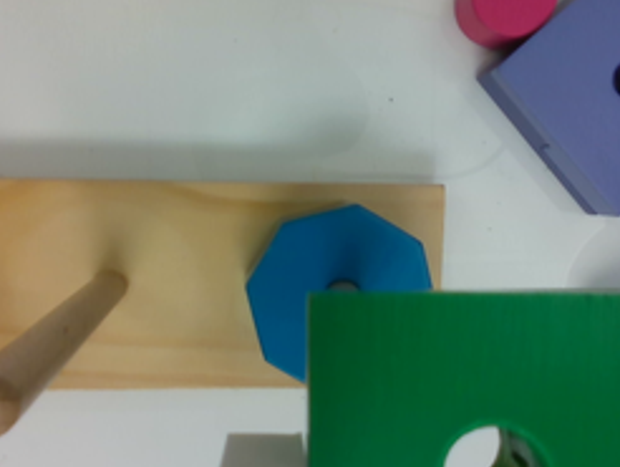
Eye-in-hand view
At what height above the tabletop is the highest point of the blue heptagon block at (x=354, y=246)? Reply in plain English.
Measured up from the tabletop, the highest point of the blue heptagon block at (x=354, y=246) is at 4.6 cm.
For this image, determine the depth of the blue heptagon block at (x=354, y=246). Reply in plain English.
The blue heptagon block at (x=354, y=246) is at a depth of 28.8 cm.
